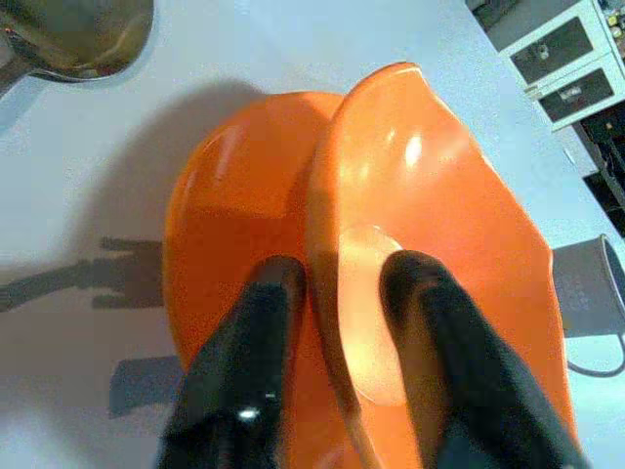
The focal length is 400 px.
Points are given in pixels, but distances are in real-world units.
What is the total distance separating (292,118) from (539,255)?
0.156 m

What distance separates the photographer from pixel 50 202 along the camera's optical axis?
0.114 m

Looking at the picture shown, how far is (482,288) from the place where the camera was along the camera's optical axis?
0.726 ft

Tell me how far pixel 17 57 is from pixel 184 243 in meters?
0.074

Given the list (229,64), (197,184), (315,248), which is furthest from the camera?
(229,64)

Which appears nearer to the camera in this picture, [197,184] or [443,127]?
[197,184]

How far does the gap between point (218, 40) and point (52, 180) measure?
10.1 centimetres

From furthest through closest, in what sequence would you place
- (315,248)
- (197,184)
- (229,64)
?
(229,64), (197,184), (315,248)

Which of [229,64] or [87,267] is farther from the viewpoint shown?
[229,64]

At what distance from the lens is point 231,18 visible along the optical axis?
190 mm

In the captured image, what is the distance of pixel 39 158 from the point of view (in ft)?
0.378

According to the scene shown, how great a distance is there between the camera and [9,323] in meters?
0.100

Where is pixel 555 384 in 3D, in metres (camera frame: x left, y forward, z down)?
(-0.122, 0.199, 0.076)

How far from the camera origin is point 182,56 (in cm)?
16.1

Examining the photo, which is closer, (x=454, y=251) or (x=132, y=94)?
(x=132, y=94)

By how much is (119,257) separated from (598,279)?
1.064 feet

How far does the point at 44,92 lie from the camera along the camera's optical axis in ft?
0.396

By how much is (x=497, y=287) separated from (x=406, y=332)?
0.162m

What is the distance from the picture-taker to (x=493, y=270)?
8.75 inches

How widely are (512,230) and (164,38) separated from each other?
195 mm

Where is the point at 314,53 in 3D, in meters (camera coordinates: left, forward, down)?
(0.000, 0.232, -0.107)

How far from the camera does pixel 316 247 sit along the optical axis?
0.102m

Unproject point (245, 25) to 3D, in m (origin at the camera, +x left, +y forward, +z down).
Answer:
(0.034, 0.195, -0.104)
